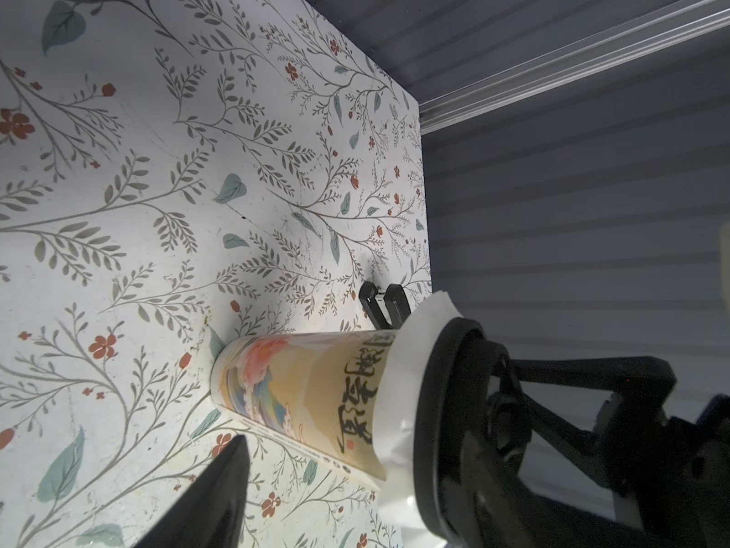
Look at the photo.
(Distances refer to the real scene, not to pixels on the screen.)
The spot at pixel (247, 431) from the spot at pixel (612, 376), distance?
Around 23.7 cm
Quick one: depth of the spot at pixel (247, 431)?
Around 23.9 cm
camera to the black lid located at (447, 408) longer than camera to the spot at pixel (712, 373)? Reply YES or NO.
NO
